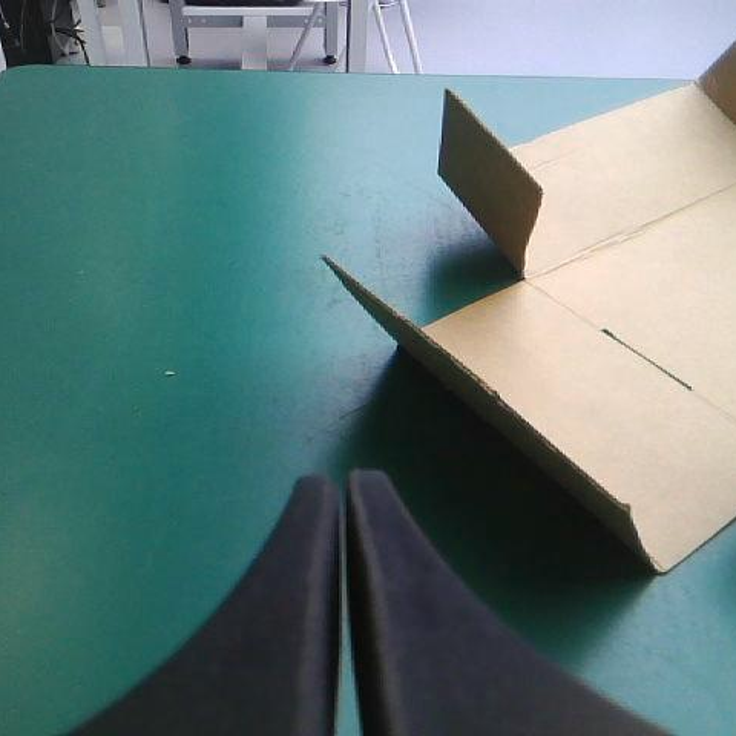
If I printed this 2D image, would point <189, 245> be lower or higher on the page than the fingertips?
Higher
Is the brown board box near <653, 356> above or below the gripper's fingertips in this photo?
Above
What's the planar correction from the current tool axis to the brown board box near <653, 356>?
Right by 6.9 in and down by 3.5 in
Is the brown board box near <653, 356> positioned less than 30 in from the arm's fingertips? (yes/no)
Yes
